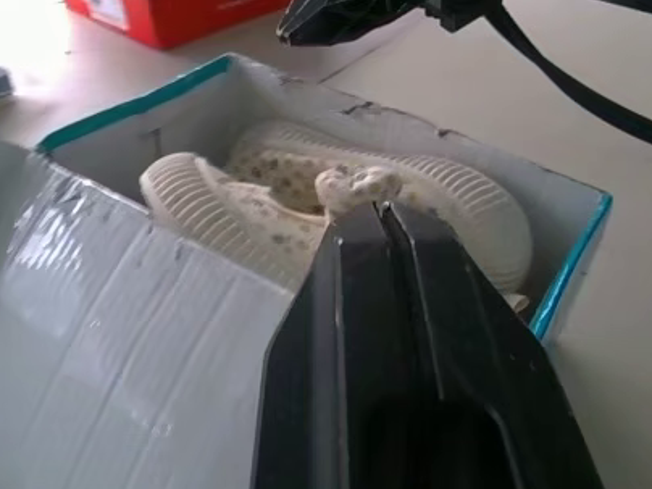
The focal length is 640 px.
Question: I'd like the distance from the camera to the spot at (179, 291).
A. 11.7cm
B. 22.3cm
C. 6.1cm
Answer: B. 22.3cm

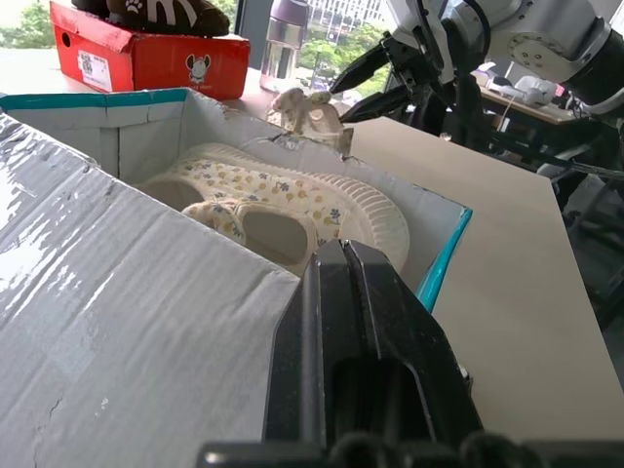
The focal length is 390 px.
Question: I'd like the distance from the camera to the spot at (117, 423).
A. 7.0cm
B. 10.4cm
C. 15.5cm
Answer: B. 10.4cm

